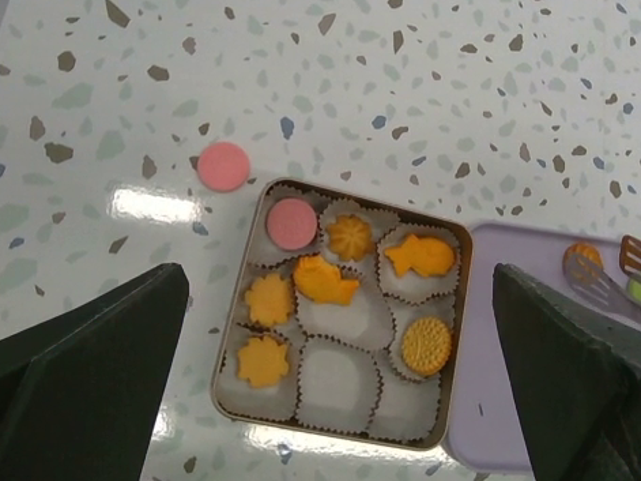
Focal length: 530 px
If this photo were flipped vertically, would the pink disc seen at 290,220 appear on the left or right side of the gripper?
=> left
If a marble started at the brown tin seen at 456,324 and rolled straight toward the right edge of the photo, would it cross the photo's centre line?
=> no
